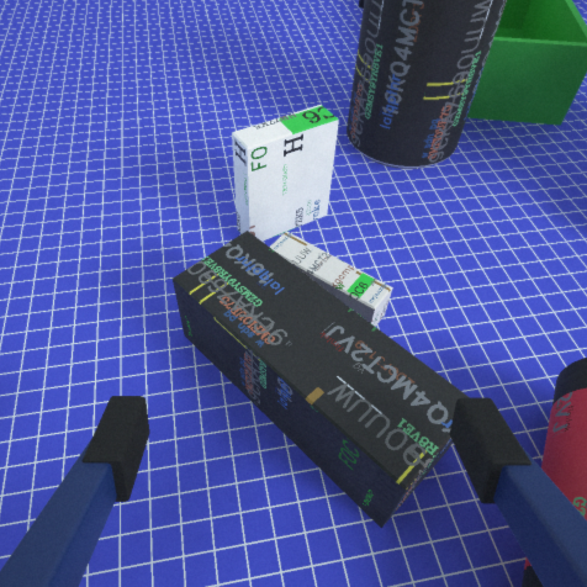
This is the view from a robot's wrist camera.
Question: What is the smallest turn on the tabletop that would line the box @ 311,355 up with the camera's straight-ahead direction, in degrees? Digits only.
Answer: 48

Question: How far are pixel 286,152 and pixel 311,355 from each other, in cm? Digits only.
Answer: 10.9

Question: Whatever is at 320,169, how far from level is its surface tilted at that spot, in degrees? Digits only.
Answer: 90

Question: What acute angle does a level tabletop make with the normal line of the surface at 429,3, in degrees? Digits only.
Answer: 0

